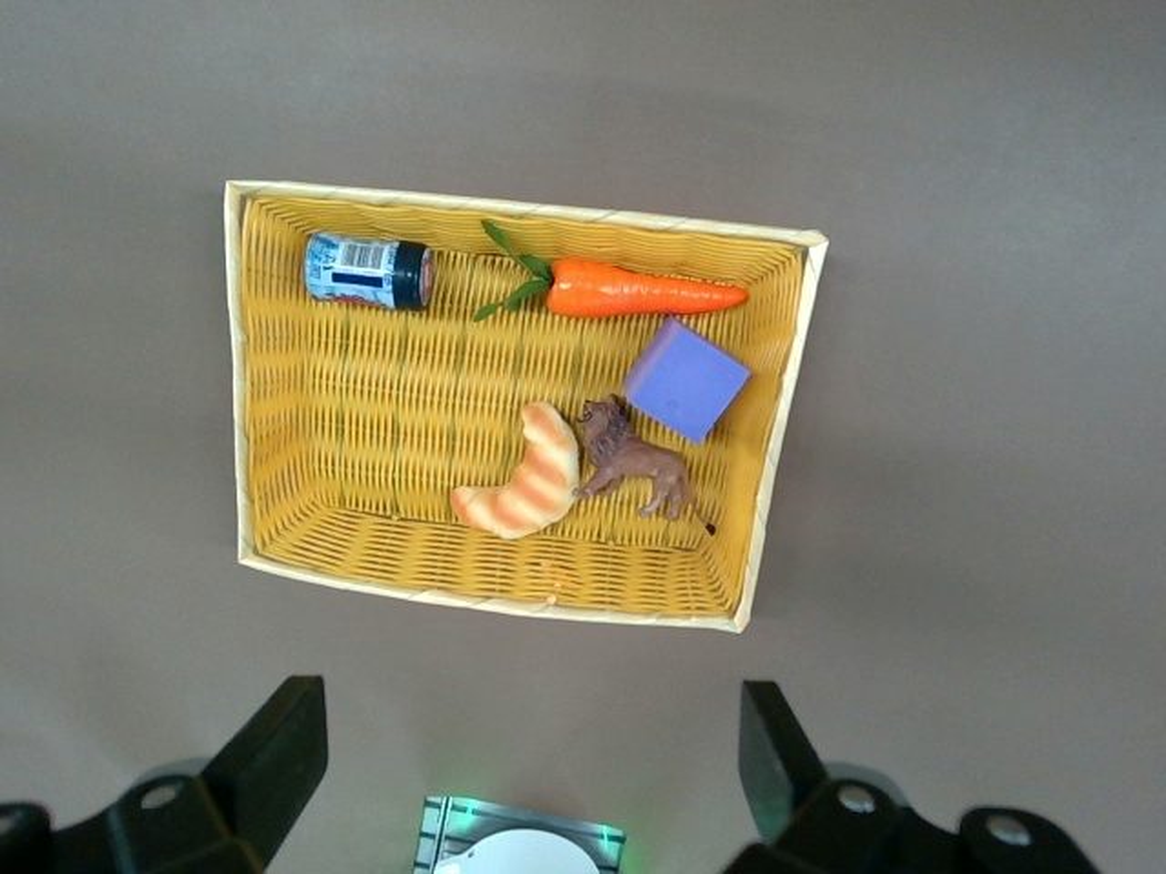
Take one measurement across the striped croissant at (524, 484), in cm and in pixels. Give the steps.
Actual span ≈ 10.0 cm
Edges: (487, 529), (571, 428)
Span in pixels = √((571 − 487)² + (529 − 428)²) = 131 px
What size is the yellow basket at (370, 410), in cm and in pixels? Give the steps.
Actual span ≈ 37.7 cm
Edges: (236, 382), (782, 433)
Span in pixels = √((782 − 236)² + (433 − 382)²) = 548 px
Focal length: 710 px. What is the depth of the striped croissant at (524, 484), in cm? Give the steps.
Distance = focal length × actual span / span in pixels = 710 × 10.0 / 131 = 54.2 cm
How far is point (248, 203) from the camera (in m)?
0.446
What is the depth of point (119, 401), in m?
0.561
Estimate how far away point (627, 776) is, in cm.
64.7
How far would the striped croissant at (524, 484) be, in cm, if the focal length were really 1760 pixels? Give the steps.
Distance = focal length × actual span / span in pixels = 1760 × 10.0 / 131 = 134.4 cm
